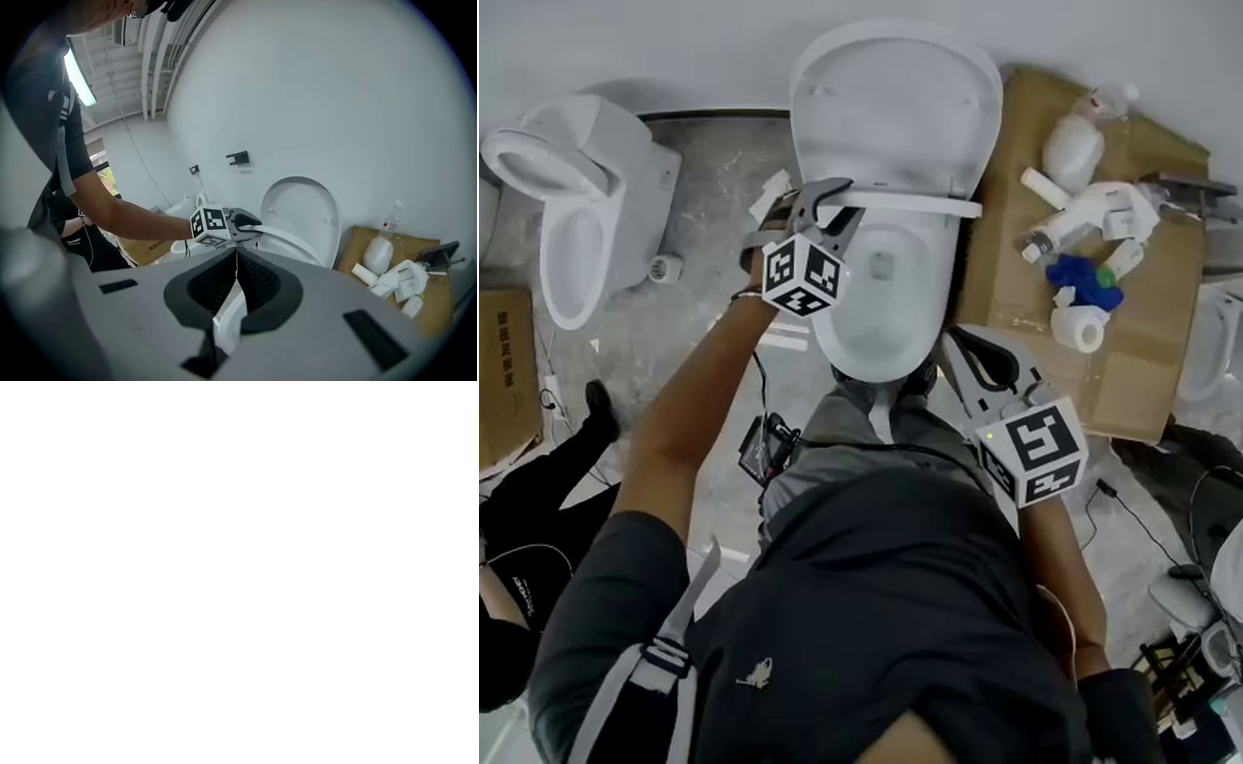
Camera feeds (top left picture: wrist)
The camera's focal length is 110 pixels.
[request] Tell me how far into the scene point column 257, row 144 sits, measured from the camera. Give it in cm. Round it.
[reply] about 73 cm
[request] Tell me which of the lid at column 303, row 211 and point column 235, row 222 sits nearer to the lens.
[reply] point column 235, row 222
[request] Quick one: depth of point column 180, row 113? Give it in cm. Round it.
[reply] about 147 cm
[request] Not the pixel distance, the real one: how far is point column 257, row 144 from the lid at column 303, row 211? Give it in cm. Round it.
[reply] about 52 cm
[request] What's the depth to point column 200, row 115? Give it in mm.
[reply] about 1094 mm
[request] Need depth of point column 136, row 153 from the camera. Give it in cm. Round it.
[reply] about 185 cm
